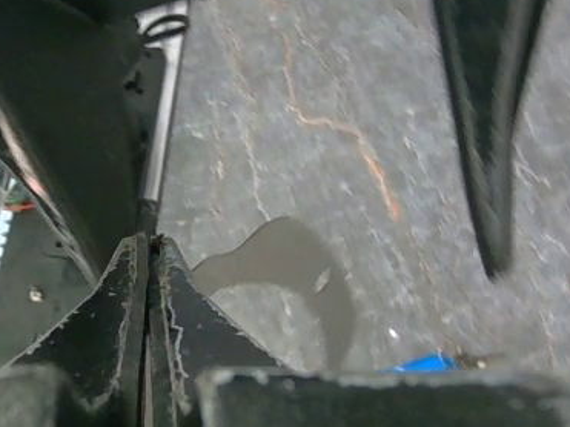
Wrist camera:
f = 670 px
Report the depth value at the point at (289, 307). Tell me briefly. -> About 0.441 m from the camera.
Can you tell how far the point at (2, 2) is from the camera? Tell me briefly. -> Looks like 0.142 m.
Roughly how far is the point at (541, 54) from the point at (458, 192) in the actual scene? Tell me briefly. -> I'd say 0.133 m.
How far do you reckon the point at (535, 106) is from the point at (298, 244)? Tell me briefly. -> 0.192 m
